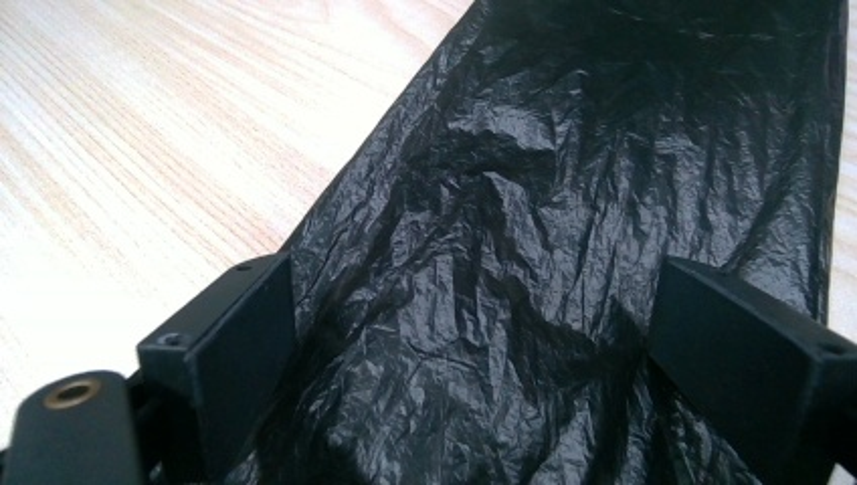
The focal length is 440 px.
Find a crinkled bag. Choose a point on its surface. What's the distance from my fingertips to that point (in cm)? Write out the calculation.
Where the fingertips would meet: at (462, 268), depth: about 11.2 cm
Crinkled bag: at (526, 233), depth: about 11.5 cm
Ahead = object depth - fingertip depth = 11.5 - 11.2 = 0.3 cm
Right of the fingertips: about 1.7 cm
Down from the fingertips: about -0.9 cm
Total distance = sqrt(ahead^2 + right^2 + down^2) = sqrt(0.3^2 + 1.7^2 + (-0.9)^2) = 1.9 cm
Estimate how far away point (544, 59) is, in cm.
14.8
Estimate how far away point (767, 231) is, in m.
0.114
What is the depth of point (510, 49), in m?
0.150
